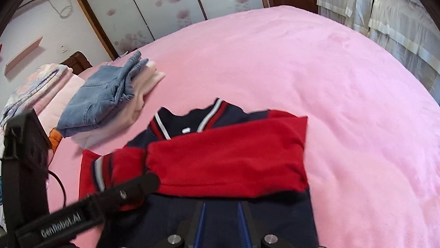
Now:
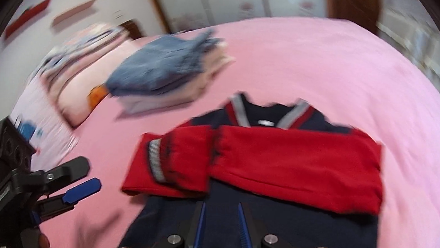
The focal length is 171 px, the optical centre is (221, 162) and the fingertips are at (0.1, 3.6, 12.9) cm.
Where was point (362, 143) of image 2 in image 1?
[278, 123]
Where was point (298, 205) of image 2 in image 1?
[217, 198]
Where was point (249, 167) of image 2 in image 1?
[172, 174]
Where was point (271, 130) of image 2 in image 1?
[188, 136]
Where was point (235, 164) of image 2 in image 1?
[161, 174]
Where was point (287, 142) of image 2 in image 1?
[203, 143]
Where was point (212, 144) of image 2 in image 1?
[143, 162]
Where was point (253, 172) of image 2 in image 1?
[176, 178]
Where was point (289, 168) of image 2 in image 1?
[203, 167]
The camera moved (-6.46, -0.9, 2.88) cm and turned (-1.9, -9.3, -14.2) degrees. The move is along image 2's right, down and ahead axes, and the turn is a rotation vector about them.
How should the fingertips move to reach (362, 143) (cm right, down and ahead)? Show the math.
In image 1: (278, 123)
Lens distortion: too large to triangulate
Estimated depth ≈ 17.0 cm
Right of the camera ≈ 18.8 cm
Down from the camera ≈ -2.5 cm
Offset = (right, down, depth) - fingertips = (18.8, -2.5, 17.0) - (0.1, 3.6, 12.9) = (18.7, -6.1, 4.1) cm
Between the fingers? no
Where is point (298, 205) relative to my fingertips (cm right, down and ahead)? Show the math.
In image 1: (217, 198)
Lens distortion: too large to triangulate
Estimated depth ≈ 16.5 cm
Right of the camera ≈ 8.1 cm
Down from the camera ≈ 4.6 cm
Offset = (right, down, depth) - fingertips = (8.1, 4.6, 16.5) - (0.1, 3.6, 12.9) = (8.0, 1.0, 3.6) cm
Between the fingers? no
